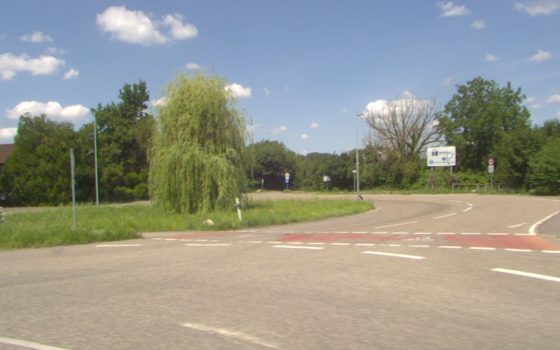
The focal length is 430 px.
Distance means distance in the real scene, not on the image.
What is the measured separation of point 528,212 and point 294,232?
11.6 metres

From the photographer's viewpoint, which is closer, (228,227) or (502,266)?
(502,266)

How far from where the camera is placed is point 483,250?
9.67 meters

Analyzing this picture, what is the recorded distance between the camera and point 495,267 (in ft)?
25.3

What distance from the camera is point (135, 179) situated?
172 feet

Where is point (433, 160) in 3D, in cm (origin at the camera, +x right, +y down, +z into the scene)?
(1754, -160, 4970)

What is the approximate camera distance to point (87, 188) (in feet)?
149

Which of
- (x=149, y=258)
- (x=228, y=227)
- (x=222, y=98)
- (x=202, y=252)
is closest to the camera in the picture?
(x=149, y=258)

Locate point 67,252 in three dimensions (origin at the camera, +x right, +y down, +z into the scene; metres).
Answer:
(-5.98, 2.09, 11.89)

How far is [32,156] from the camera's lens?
4133 cm

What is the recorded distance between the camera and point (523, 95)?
59.6 m

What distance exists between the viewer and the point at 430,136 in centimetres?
6794

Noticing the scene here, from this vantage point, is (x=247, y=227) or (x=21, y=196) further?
(x=21, y=196)

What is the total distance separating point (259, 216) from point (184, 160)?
299 inches

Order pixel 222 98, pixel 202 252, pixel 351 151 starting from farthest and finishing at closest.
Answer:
1. pixel 351 151
2. pixel 222 98
3. pixel 202 252

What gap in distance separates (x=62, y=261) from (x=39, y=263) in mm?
486

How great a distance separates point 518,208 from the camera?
23.1m

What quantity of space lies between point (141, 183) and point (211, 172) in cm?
2792

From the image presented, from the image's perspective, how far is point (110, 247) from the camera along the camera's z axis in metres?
12.9

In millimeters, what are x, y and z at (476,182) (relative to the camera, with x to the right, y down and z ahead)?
(26486, 1019, 58433)

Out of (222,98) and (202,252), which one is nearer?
(202,252)

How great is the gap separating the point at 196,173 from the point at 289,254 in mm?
18317

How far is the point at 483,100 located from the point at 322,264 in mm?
59258
